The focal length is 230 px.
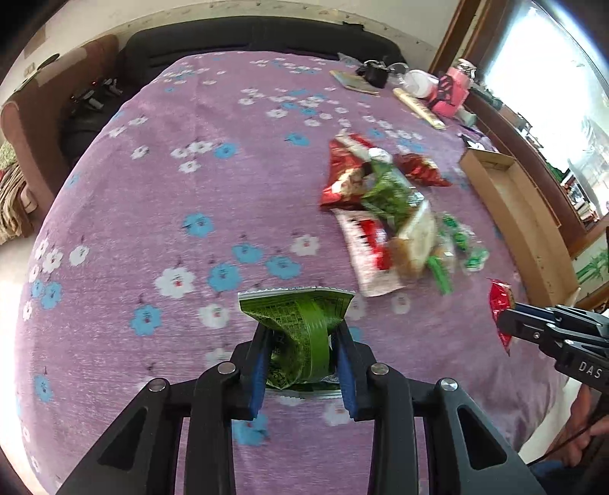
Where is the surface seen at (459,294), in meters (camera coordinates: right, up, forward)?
(0.148, -0.030, 0.182)

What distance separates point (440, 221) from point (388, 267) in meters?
0.122

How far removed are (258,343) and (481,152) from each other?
422 millimetres

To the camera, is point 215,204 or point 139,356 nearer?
point 139,356

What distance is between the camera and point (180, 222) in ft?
0.530

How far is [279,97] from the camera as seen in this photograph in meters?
0.289

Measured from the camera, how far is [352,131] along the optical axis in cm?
27.3

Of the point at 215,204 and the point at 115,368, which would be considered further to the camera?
the point at 215,204

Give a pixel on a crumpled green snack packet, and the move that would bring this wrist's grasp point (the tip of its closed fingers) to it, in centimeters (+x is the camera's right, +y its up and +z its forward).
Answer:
(297, 308), offset (-0.1, 1.5, -3.3)

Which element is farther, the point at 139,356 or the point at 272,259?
the point at 272,259

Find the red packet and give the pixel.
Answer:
[501,301]

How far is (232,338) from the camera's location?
0.132m

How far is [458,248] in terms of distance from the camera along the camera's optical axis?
21.1 cm

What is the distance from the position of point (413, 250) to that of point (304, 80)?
0.396 meters

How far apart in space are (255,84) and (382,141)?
23.7 cm

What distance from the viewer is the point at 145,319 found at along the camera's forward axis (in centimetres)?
12.3

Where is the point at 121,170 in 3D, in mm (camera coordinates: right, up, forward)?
(-183, 94, 172)

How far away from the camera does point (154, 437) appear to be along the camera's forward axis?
41 millimetres

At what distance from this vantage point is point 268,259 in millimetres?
163
